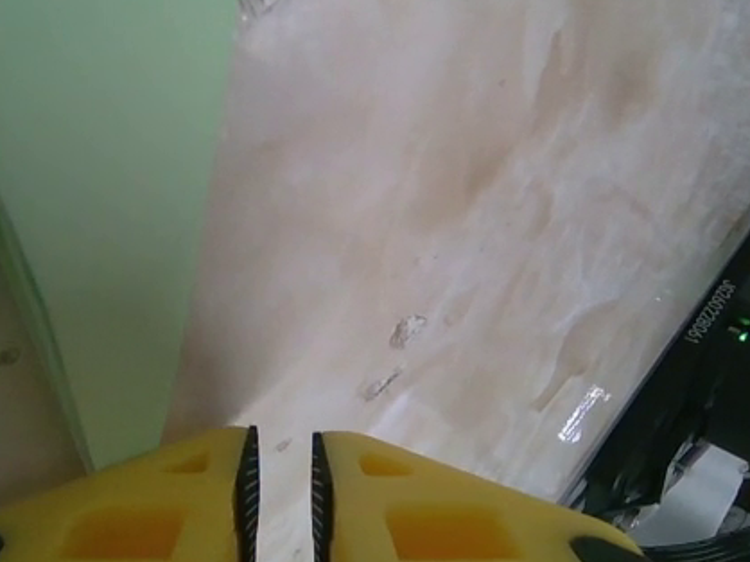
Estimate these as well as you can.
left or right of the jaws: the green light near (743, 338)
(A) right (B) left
A
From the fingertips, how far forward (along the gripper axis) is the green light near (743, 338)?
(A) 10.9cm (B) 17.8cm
B
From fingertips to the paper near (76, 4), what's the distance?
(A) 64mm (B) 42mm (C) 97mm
A
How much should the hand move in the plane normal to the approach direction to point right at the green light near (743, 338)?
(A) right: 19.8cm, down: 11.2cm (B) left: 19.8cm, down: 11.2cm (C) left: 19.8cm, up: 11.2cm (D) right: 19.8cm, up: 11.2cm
A
